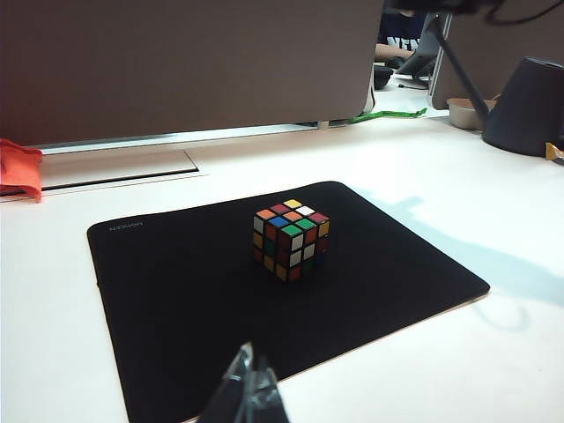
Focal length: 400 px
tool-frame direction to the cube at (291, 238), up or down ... down
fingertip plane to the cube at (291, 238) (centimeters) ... 26
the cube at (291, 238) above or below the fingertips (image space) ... above
